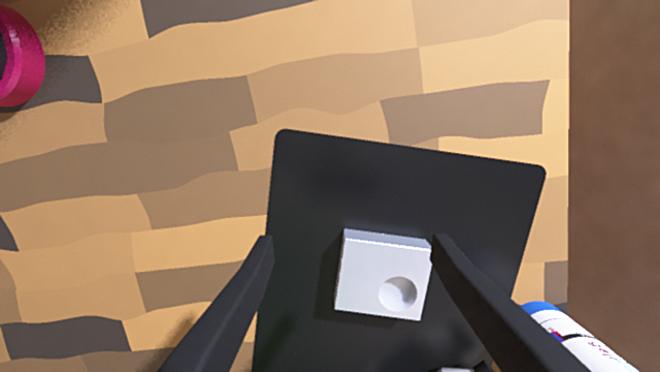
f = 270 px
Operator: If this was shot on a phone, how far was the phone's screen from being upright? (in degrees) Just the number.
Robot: 80
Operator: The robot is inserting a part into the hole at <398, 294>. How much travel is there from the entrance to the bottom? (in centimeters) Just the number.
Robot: 1.3
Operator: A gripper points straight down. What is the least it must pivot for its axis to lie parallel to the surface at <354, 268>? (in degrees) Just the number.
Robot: 90
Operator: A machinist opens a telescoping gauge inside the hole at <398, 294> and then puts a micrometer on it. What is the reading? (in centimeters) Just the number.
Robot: 3.5
